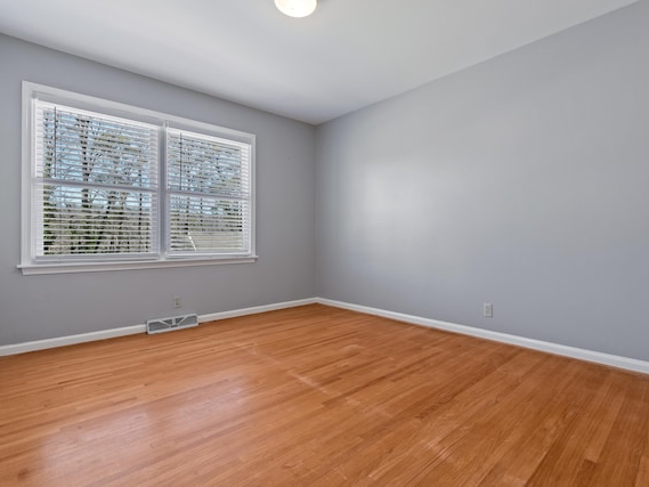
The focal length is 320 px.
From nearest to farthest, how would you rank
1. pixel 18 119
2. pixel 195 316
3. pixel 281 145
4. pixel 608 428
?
1. pixel 608 428
2. pixel 18 119
3. pixel 195 316
4. pixel 281 145

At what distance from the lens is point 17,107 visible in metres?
2.90

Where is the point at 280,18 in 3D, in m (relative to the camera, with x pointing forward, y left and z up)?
(2.56, 0.35, 1.79)

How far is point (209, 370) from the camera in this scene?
246 centimetres

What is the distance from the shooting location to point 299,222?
15.9ft

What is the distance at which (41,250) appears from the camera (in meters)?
2.99

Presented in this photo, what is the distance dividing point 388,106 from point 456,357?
304cm

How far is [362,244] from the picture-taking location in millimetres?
4350

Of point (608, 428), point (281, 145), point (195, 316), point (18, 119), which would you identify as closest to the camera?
point (608, 428)

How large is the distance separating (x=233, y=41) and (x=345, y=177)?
2209 millimetres

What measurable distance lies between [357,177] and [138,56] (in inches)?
107

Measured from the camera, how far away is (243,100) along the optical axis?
412 cm

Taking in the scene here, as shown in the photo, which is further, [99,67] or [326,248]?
[326,248]

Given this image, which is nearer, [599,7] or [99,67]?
[599,7]

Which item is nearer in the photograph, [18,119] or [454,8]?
[454,8]

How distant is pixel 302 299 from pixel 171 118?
292 centimetres

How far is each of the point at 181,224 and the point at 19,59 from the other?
191cm

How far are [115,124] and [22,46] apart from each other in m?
0.85

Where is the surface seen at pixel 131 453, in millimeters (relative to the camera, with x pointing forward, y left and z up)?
(1499, 873, -956)

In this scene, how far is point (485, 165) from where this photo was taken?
10.2 feet

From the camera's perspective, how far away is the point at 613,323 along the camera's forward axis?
2350mm

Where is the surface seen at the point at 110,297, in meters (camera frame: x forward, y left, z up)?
(3.30, 2.13, -0.54)

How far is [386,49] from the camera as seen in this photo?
2941mm
